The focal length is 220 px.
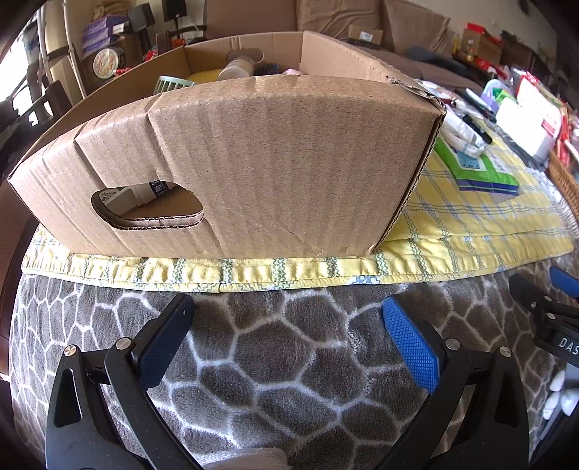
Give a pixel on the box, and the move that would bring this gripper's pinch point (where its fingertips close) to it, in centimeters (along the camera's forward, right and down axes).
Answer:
(253, 163), offset (-6.3, -1.0, -5.7)

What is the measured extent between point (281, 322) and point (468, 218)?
170 mm

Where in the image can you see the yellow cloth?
(470, 217)

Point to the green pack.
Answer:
(478,170)

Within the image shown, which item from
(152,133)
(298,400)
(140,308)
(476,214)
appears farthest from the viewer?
(476,214)

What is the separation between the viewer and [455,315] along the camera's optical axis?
0.327 ft

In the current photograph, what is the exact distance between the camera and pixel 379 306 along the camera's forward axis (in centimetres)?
10.8

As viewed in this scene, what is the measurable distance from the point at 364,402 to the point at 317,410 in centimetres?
2.2

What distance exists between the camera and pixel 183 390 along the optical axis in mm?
79

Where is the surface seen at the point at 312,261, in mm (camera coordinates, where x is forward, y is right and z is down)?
(121, 13, 16)

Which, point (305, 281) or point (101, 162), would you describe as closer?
point (101, 162)

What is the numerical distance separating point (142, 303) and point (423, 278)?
16.5 cm

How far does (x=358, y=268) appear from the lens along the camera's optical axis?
0.12m

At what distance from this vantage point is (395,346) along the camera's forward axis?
3.69 inches

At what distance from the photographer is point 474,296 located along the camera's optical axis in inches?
4.15

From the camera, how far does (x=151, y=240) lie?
0.343 ft

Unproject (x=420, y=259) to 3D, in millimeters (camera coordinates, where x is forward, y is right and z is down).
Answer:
(121, 83, 16)

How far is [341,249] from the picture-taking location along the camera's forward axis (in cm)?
11.4

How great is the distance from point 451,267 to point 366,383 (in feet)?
0.30

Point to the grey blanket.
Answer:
(275, 362)
